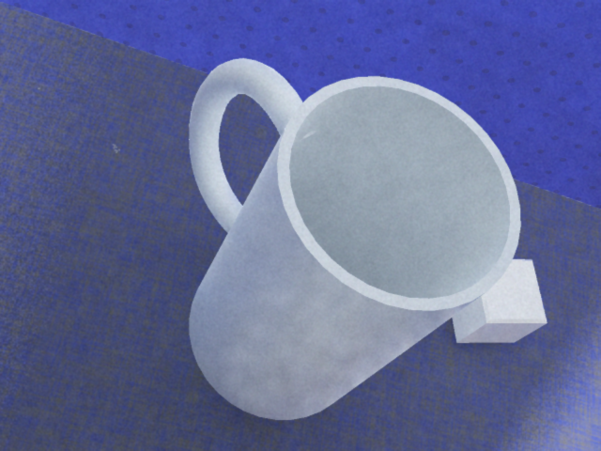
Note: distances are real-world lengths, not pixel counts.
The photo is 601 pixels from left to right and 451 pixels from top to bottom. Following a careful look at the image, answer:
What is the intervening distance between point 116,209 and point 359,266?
91 mm

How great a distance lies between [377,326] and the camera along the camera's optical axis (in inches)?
7.87

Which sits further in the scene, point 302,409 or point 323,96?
point 302,409

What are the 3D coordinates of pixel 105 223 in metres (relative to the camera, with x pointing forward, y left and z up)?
(0.296, 0.070, 0.001)

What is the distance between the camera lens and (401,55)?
806 mm

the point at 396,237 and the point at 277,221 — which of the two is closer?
the point at 277,221

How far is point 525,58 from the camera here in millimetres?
780

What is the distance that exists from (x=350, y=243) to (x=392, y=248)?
0.02 metres

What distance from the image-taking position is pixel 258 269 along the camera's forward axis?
0.701ft

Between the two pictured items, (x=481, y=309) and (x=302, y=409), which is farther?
(x=481, y=309)

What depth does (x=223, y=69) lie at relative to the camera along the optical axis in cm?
23.6

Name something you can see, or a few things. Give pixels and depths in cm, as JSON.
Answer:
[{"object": "mug", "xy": [369, 211], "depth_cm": 27.0}]

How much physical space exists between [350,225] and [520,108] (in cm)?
61.1

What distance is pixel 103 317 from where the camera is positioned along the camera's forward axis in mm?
281

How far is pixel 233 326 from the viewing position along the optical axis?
243 mm

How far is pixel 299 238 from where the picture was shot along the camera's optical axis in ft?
0.62

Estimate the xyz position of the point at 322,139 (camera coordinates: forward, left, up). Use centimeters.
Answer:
(23.4, -0.6, 2.5)

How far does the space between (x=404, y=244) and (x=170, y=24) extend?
0.62m
